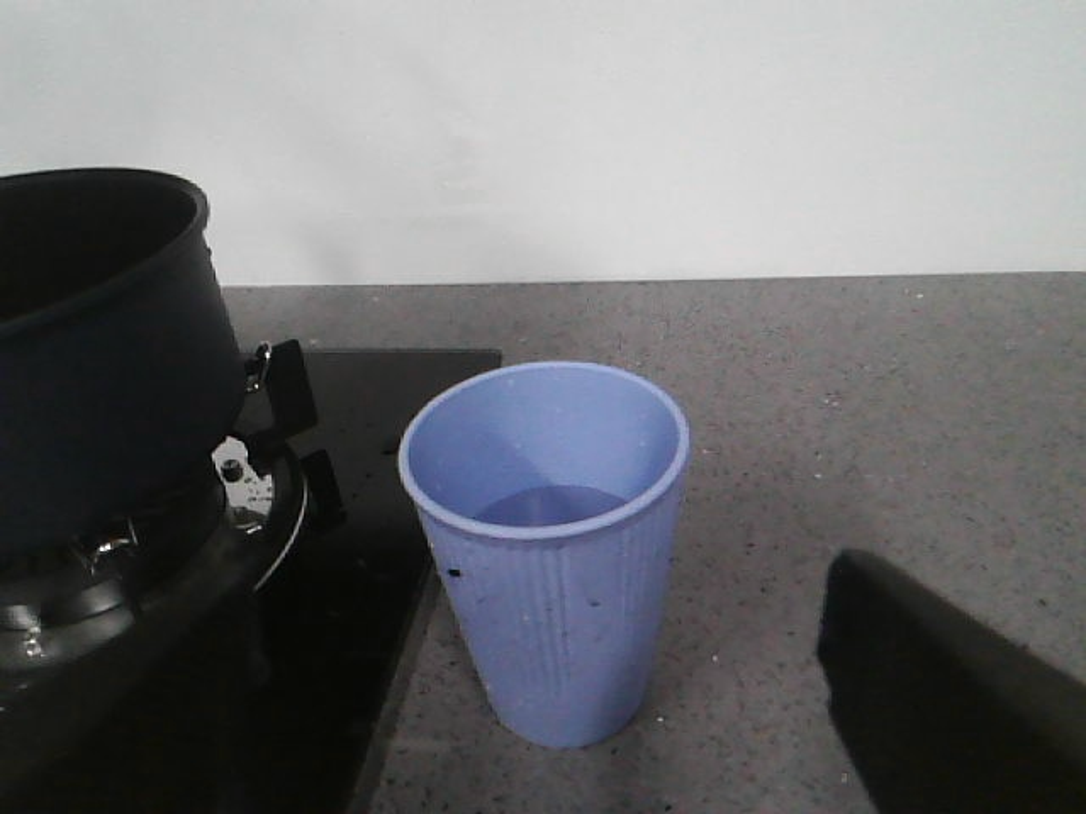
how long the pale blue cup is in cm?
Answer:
roughly 11.8 centimeters
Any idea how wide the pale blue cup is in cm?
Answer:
roughly 7.3 centimeters
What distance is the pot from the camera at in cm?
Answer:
roughly 25.5 centimeters
